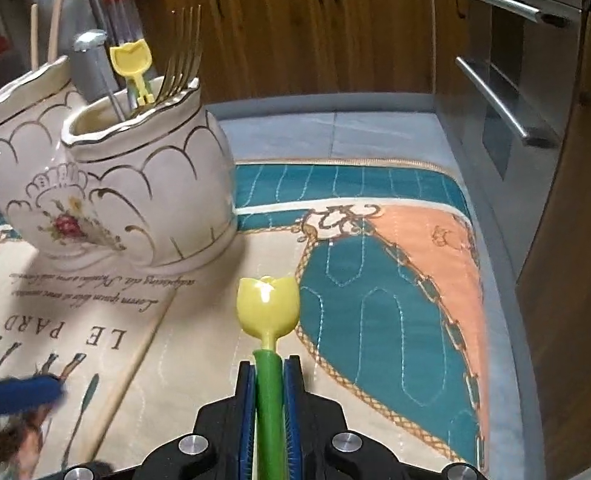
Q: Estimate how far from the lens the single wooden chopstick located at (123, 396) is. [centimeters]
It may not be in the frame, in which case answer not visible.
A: About 15.4 centimeters from the camera.
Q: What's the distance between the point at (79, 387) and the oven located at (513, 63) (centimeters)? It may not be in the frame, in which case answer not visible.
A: Best guess: 81.1 centimeters.
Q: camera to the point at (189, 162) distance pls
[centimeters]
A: I'd estimate 17.4 centimeters.
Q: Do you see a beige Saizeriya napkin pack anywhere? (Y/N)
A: N.
